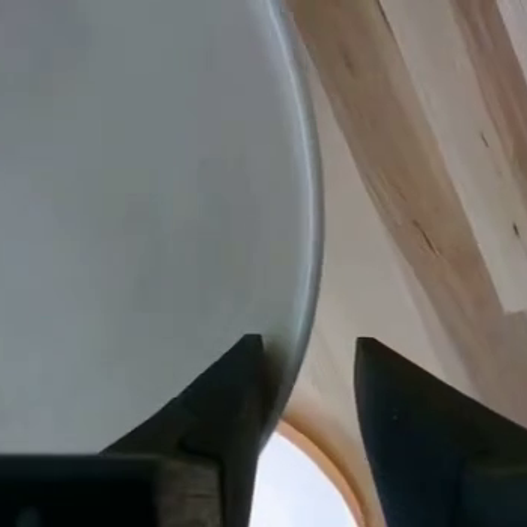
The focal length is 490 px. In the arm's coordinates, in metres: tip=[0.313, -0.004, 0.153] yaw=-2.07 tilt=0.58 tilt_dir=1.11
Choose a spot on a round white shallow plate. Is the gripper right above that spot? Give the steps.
Round white shallow plate: pixel (53, 198)
Where the gripper would land: (317, 360)
Error right in the image ~ -0.086 m
Error up in the image ~ 0.027 m
Image right, in the arm's axes = (cos(yaw), sin(yaw)) = (cos(-2.07), sin(-2.07)) = (-0.479, -0.878)
Image up, in the arm's axes = (-sin(yaw), cos(yaw)) = (0.878, -0.479)
Move = error right * image right + error up * image up = -0.086 * (-0.479, -0.878) + 0.027 * (0.878, -0.479) = (0.065, 0.063) m
Goal = tip + move = (0.313, -0.004) + (0.065, 0.063) = (0.378, 0.059) m
Distance to move = sqrt(0.065**2 + 0.063**2) = 0.091 m
Lined up (within 0.02 m)? 0.091 >= 0.02, so no
